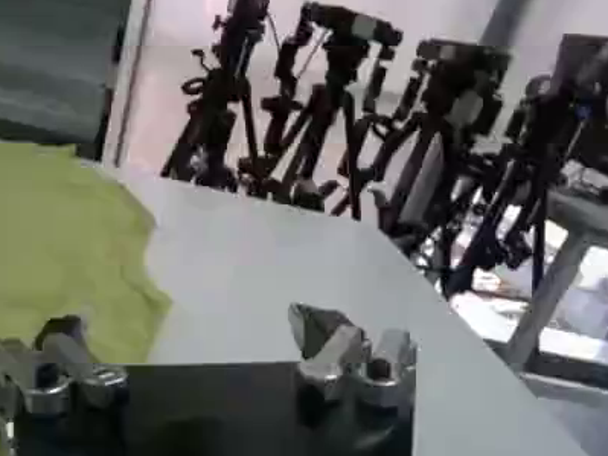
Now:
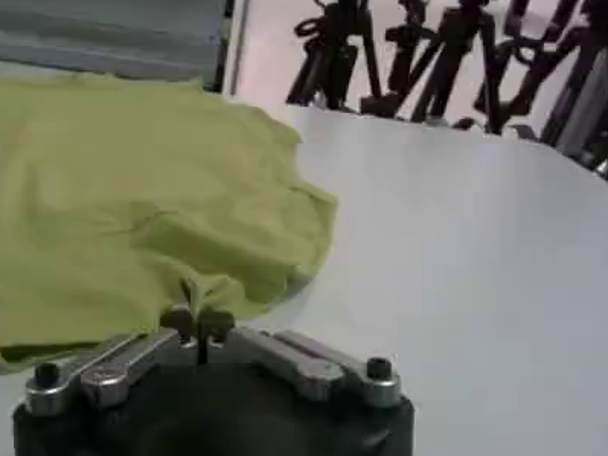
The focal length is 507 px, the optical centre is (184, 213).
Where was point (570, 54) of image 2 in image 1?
[413, 133]
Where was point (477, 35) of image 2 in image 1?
[340, 111]
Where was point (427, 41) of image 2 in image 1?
[297, 112]
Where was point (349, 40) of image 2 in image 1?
[228, 106]
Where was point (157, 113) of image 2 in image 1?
[20, 187]
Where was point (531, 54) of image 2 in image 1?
[384, 129]
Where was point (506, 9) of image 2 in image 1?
[364, 90]
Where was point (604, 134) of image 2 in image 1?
[436, 207]
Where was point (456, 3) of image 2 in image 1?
[323, 81]
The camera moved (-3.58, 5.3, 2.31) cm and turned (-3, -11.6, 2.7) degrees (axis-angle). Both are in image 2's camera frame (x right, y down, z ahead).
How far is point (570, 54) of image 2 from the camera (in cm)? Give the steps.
Match in image 1: (413, 133)
Lens distortion: too large to triangulate
Depth: about 114.7 cm
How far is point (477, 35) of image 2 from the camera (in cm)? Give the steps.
Match in image 1: (340, 111)
Lens distortion: small
With the camera's turn undone = (340, 111) rotated by (3, 11.6, -2.7) degrees = (458, 62)
Parallax in y = 62 - 35 = 27 px
Pixels from centre = 62 - 213 = -151 px
Depth = (focal length * move down - pixels from centre * move ahead) / parallax = (507 * 5.3 - (-151) * 2.31) / 27 = (2687.1 - (-348.81)) / 27 = 3035.91 / 27 = 112.4 cm
